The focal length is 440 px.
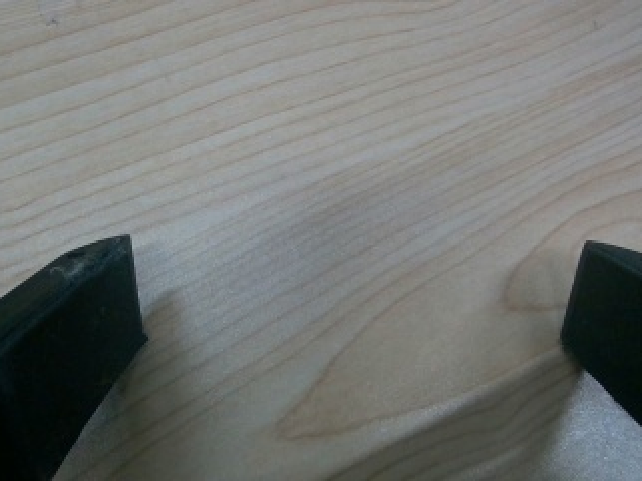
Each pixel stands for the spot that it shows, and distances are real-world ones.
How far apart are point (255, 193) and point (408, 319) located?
0.048 metres

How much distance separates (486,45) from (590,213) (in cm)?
6.1

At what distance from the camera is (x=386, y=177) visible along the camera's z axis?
0.371 ft

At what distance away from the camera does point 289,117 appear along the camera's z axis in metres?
0.121

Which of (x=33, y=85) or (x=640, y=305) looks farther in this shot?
(x=33, y=85)

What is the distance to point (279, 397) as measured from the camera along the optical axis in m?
0.090

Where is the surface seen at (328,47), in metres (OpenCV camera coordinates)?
(0.002, -0.059, 0.133)

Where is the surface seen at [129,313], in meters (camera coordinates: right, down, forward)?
(-0.035, 0.014, 0.079)

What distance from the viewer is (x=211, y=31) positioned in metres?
0.135

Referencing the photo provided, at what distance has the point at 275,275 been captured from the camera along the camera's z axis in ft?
0.331

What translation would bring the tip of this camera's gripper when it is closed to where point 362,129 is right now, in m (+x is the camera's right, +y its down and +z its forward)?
(0.004, -0.038, 0.006)

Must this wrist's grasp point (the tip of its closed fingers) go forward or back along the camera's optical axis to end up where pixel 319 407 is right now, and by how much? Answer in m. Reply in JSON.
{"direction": "back", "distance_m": 0.025}

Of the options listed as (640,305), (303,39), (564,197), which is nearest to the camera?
(640,305)

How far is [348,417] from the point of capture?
8.8 cm

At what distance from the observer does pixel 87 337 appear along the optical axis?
68 mm

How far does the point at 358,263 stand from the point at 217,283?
0.033 m

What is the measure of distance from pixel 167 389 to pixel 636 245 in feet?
0.374

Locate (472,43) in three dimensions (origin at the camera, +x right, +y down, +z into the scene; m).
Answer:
(0.047, -0.061, 0.135)

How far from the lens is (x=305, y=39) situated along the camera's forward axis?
134 millimetres

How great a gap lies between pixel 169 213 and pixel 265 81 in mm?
49

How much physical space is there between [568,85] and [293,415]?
4.72 inches

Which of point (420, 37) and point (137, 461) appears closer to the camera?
point (137, 461)

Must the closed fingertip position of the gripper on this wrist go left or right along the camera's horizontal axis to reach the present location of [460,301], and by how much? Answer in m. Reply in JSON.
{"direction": "right", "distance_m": 0.025}

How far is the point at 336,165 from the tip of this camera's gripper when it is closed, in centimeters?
2.7

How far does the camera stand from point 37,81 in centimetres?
12.4

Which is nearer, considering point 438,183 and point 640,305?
point 640,305

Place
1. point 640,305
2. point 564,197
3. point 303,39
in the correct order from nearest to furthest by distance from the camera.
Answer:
point 640,305
point 564,197
point 303,39
